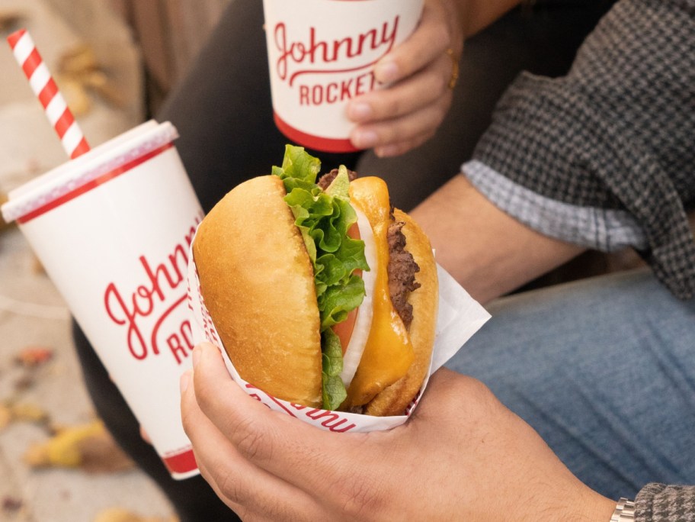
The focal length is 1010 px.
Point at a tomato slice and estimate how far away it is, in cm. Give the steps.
Pixel: (352, 316)
Endpoints: (343, 354), (355, 223)
Size in pixels = √((355 − 343)² + (354 − 223)²) = 132 px
True size ≈ 6.3 cm
Depth = focal length × true size ÷ size in pixels = 1010 × 6.3 ÷ 132 = 48.2 cm
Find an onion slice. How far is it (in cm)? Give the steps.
Pixel: (365, 306)
Endpoints: (347, 387), (365, 216)
Size in pixels = √((365 − 347)² + (387 − 216)²) = 172 px
True size ≈ 8.3 cm
Depth = focal length × true size ÷ size in pixels = 1010 × 8.3 ÷ 172 = 48.7 cm
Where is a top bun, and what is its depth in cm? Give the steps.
Pixel: (261, 290)
Endpoints: (236, 187), (291, 400)
Size in pixels = √((291 − 236)² + (400 − 187)²) = 220 px
True size ≈ 10.3 cm
Depth = focal length × true size ÷ size in pixels = 1010 × 10.3 ÷ 220 = 47.3 cm
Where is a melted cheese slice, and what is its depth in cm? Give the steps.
Pixel: (385, 319)
Endpoints: (373, 177), (380, 390)
Size in pixels = √((380 − 373)² + (390 − 177)²) = 213 px
True size ≈ 10.3 cm
Depth = focal length × true size ÷ size in pixels = 1010 × 10.3 ÷ 213 = 48.8 cm
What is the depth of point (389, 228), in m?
0.497
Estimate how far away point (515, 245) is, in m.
0.697
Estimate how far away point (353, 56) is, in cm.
57.0
